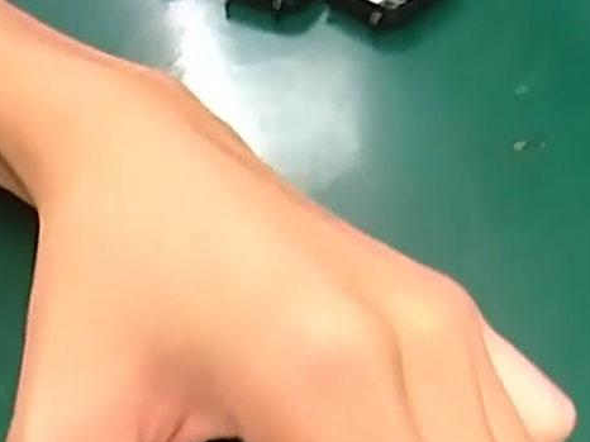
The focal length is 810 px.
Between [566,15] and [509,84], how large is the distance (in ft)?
0.14

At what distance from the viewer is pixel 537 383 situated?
17.5 centimetres

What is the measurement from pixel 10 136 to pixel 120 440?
82 mm

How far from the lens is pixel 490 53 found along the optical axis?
0.27 metres

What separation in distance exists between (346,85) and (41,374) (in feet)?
0.54

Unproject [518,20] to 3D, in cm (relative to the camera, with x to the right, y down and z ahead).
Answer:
(7.9, -7.0, 27.9)

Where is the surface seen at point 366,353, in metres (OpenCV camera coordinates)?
(0.012, 0.021, 0.132)

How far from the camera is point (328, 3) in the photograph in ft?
0.96

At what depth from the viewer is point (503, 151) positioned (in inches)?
9.76

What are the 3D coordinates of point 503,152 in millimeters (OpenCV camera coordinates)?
(65, -21, 248)

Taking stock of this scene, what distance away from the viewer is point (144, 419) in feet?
0.51

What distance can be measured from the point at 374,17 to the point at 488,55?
0.137 ft

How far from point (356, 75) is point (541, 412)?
0.15 m

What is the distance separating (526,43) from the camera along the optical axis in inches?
10.73

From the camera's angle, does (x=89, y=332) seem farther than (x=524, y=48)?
No

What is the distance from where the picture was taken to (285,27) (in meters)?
0.29

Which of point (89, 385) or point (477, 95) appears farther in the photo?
point (477, 95)

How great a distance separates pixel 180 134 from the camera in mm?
189

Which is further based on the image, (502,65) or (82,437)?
(502,65)

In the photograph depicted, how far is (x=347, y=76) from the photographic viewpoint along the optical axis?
11.19 inches
